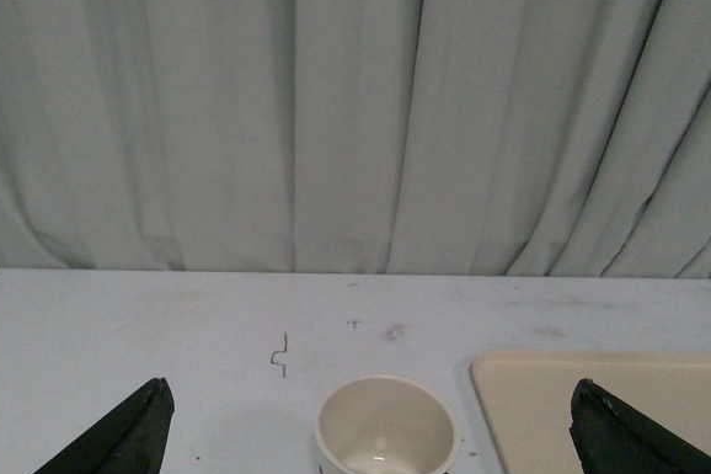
<question>Estimate the distance from the camera to the mug.</question>
<answer>38.6 centimeters</answer>
<question>How far must the arm move sideways so the gripper is aligned with the mug?</question>
<answer>right by 4.6 centimeters</answer>
<question>The mug: how far above or below the gripper axis, as the wrist camera sees it?</question>
<answer>down by 23.0 centimeters</answer>
